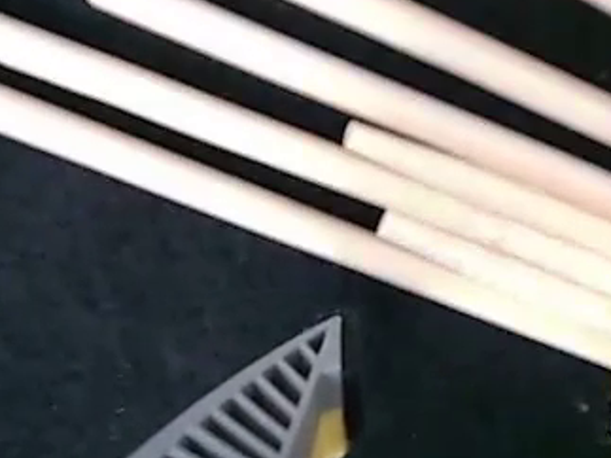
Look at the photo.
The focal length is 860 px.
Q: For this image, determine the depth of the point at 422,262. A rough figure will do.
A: Somewhere near 124 mm.
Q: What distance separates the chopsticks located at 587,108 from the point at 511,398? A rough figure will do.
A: Approximately 50 mm.
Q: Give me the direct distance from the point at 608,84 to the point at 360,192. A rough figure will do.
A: 37 mm
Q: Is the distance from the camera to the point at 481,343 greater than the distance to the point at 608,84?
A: yes
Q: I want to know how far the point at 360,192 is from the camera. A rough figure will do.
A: Looks like 119 mm.
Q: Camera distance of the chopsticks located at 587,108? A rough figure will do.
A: The depth is 111 mm.
